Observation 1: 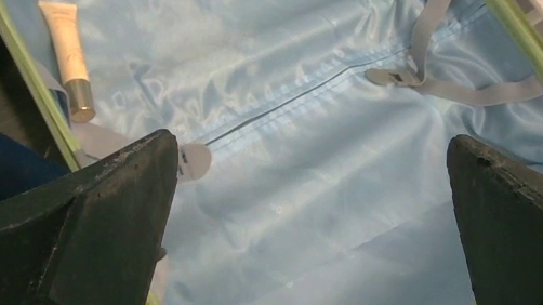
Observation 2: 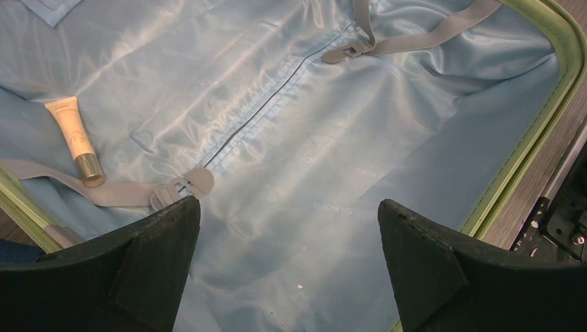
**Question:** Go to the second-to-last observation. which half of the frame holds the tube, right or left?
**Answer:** left

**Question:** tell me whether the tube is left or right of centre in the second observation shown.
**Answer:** left

